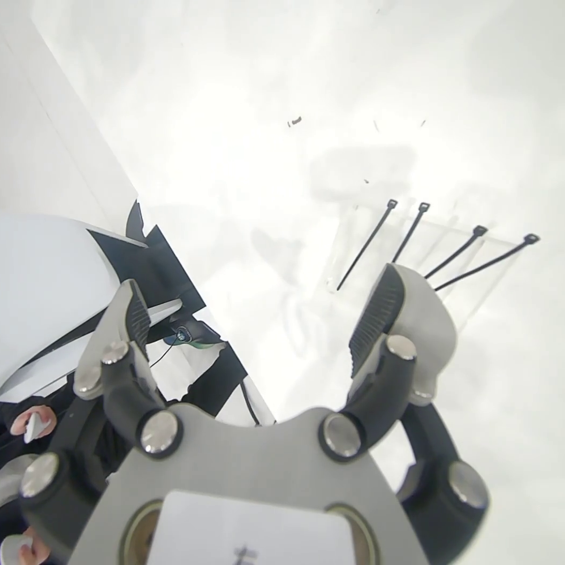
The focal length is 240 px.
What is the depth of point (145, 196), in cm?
30.7
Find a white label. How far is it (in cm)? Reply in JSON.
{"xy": [200, 528], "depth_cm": 4.1}
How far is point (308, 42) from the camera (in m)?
0.175
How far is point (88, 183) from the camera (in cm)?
148.2
